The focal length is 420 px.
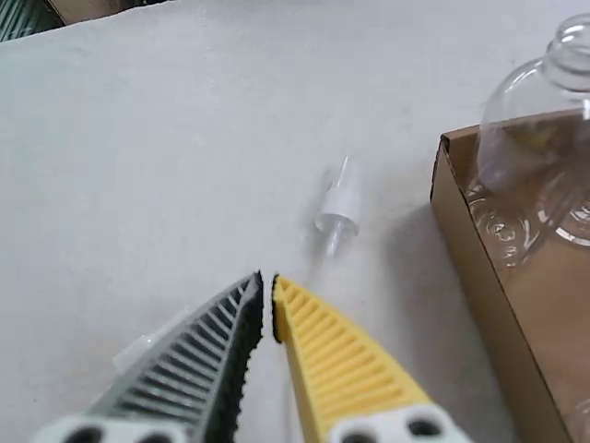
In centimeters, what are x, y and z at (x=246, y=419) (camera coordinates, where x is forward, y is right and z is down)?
(18.4, -2.2, 8.6)

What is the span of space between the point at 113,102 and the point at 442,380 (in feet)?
0.939

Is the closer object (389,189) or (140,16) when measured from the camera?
(389,189)

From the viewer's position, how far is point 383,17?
1.058 ft

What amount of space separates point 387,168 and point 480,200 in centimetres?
5.5

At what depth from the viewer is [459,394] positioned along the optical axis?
0.581 feet

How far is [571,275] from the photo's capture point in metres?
0.195

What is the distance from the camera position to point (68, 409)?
197 mm

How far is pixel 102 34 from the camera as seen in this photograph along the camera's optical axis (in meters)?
0.361

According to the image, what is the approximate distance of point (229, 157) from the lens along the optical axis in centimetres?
26.8

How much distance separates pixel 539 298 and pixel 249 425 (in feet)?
0.468

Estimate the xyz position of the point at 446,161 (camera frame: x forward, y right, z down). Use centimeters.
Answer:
(18.0, 6.5, -2.6)

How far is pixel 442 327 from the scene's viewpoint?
0.633 ft

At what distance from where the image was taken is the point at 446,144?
7.31 inches

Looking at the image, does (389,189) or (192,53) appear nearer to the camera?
(389,189)

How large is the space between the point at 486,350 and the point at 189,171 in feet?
0.637

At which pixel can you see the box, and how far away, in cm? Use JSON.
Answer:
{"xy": [498, 305], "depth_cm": 15.8}

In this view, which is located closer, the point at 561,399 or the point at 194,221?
the point at 561,399
